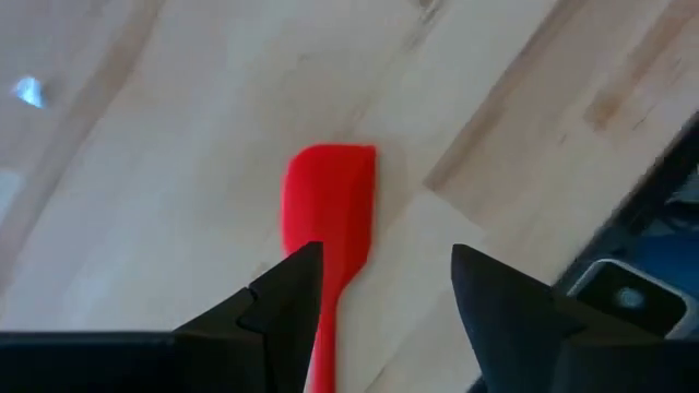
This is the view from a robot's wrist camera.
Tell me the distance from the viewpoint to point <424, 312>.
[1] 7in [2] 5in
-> 1
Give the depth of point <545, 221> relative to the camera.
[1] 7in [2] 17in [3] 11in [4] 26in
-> 1
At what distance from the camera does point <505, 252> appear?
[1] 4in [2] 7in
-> 2
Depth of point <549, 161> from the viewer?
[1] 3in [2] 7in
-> 2
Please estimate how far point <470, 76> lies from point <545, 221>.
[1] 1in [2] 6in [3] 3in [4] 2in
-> 3
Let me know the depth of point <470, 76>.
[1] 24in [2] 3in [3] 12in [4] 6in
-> 4
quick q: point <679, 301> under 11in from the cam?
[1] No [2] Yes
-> 2
